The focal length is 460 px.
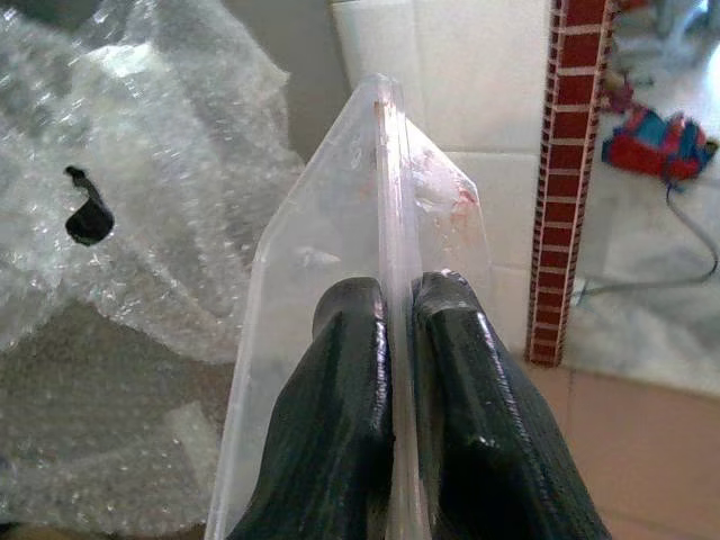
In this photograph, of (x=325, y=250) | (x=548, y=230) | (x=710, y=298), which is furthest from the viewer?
(x=710, y=298)

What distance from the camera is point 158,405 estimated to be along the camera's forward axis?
30.3cm

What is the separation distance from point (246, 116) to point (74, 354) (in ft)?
0.668

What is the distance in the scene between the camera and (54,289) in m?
0.215

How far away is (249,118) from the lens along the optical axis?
352mm

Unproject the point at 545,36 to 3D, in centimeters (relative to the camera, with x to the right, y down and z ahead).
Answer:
(23.2, -28.2, 56.5)

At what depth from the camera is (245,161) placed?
336 millimetres

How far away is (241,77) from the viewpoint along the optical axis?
0.344 m

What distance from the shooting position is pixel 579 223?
2.347ft

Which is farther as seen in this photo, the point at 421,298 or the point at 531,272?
the point at 531,272

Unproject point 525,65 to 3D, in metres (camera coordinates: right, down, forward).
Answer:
(0.220, -0.259, 0.597)

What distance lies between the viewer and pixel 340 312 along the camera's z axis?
0.077m

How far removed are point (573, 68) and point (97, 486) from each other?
64.2 centimetres

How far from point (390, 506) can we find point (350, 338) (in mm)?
28

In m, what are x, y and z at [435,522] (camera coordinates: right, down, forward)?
(0.012, 0.038, 0.068)

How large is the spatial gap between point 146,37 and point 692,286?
3.803ft

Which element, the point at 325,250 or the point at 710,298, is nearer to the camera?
the point at 325,250

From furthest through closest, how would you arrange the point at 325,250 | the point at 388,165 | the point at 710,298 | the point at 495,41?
the point at 710,298 > the point at 495,41 > the point at 325,250 > the point at 388,165

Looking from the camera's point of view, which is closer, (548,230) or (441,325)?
(441,325)

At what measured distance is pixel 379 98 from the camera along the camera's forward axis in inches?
5.63

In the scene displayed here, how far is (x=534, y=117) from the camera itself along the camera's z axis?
637mm

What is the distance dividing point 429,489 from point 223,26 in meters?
0.351

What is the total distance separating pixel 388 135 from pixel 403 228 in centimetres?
3.9
